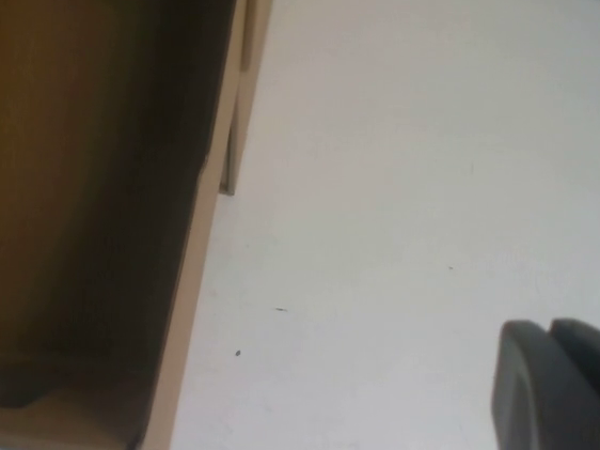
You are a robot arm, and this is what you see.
Tell me the distance from the viewpoint to the surface at (415, 134).
It's roughly 59.0 cm from the lens.
please estimate depth for the surface at (379, 153)
Maybe 57.5 cm.
Which is further into the scene, the surface at (554, 292) or the surface at (300, 87)?
It would be the surface at (300, 87).
